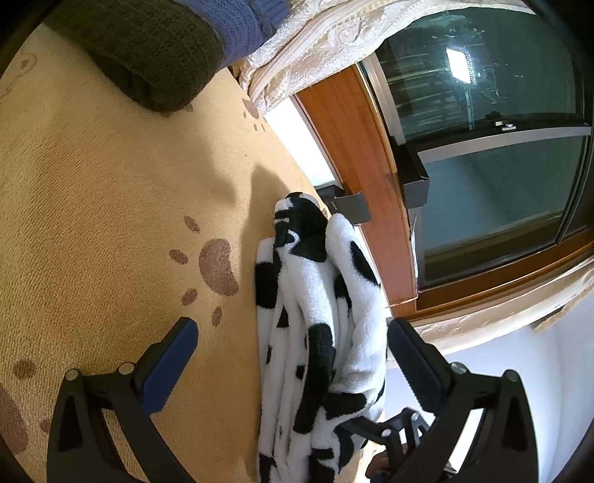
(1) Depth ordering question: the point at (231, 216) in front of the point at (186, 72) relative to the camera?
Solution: No.
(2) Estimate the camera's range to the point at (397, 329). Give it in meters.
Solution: Roughly 0.093 metres.
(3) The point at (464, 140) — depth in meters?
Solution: Roughly 0.390 metres.
